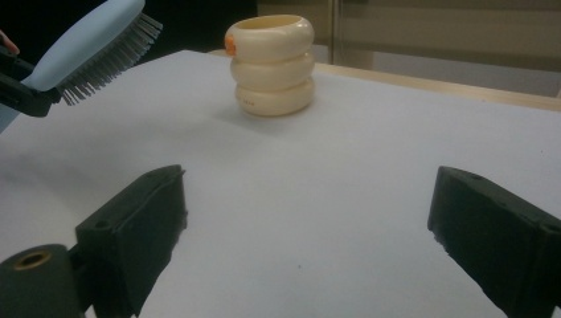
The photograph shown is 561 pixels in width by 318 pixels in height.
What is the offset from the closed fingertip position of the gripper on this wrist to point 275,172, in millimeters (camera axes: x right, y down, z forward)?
(-13, 6, 154)

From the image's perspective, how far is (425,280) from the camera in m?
0.173

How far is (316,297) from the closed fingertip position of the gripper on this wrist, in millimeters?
95

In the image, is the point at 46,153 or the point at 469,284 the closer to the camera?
the point at 469,284

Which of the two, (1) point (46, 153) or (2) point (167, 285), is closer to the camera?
(2) point (167, 285)

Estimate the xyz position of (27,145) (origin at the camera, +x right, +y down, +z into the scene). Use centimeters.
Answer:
(-30.2, -1.6, 34.1)

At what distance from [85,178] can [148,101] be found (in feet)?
0.572

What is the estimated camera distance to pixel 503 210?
6.7 cm

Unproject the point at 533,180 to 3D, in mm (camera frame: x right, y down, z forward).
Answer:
(207, 18, 233)

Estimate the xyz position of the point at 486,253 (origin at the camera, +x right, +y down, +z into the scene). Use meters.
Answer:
(0.052, 0.024, 0.073)

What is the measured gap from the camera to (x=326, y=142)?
30.1 cm

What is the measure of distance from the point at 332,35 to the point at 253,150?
5.524 ft

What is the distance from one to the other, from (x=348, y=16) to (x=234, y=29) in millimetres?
1592

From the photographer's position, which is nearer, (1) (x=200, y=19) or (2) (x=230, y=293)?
(2) (x=230, y=293)

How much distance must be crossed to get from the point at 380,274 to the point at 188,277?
12.2 centimetres

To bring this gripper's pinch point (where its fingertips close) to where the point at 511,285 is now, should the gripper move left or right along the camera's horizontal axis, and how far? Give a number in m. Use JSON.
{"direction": "right", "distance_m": 0.045}

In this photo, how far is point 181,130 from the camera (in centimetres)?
34.4

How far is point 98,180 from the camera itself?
275mm

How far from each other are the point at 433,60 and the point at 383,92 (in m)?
1.434

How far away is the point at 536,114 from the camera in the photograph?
1.029 ft

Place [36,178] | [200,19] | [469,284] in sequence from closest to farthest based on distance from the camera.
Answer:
[469,284] → [36,178] → [200,19]

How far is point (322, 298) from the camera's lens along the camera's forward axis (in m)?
0.169

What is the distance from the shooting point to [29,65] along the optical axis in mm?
259

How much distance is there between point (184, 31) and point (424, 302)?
5.065 feet

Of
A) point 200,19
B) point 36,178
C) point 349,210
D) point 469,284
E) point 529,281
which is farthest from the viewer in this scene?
point 200,19

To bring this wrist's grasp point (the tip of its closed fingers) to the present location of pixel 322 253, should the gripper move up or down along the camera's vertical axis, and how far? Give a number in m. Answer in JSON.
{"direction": "down", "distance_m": 0.057}

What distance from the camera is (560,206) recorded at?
0.690ft
